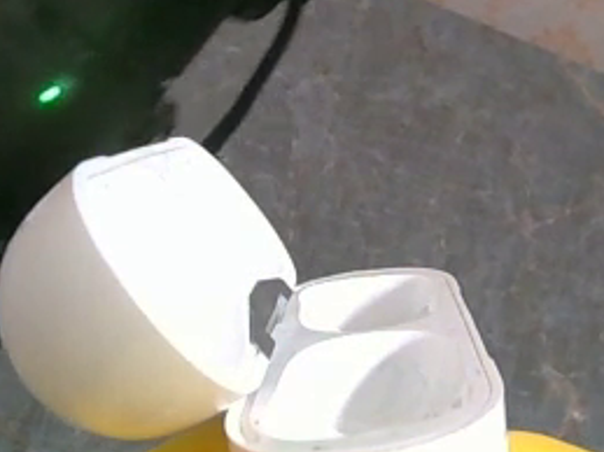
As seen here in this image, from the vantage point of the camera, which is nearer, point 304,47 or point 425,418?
point 425,418

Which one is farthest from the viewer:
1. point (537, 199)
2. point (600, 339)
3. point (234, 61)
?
point (234, 61)

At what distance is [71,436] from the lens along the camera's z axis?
1.353 ft

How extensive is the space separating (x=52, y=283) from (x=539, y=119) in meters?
0.61

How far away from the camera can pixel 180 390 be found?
0.213ft

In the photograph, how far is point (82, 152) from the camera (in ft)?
0.84

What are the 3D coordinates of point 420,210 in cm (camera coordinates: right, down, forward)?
(7.2, -0.9, 55.0)

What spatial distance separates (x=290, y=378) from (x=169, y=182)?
20 millimetres

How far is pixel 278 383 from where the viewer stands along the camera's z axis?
0.07m

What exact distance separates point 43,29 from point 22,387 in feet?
0.74

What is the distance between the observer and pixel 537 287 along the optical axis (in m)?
0.52

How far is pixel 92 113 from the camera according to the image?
25.2cm

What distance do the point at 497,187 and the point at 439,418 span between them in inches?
20.79

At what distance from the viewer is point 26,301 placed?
67 mm

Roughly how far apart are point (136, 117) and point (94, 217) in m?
0.20

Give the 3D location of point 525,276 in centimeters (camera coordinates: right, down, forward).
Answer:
(13.0, 2.9, 52.6)

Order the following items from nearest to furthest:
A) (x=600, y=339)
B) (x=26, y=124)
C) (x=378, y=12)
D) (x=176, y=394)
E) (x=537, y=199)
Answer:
(x=176, y=394) → (x=26, y=124) → (x=600, y=339) → (x=537, y=199) → (x=378, y=12)

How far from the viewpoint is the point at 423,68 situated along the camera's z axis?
659 mm

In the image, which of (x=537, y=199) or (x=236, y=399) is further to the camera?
(x=537, y=199)

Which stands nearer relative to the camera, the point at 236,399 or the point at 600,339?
the point at 236,399

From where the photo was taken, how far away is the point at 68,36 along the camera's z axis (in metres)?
0.24

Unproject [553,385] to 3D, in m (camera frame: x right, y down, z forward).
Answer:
(0.130, 0.082, 0.474)
